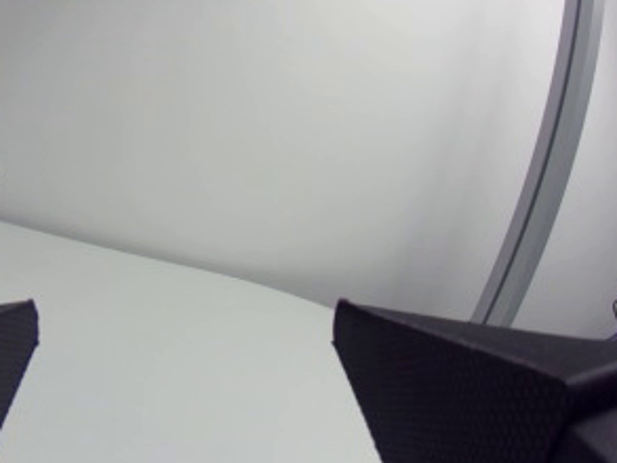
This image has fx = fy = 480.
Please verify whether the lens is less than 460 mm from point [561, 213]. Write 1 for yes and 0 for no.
0

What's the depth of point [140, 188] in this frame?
roughly 748 mm

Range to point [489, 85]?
roughly 854 mm

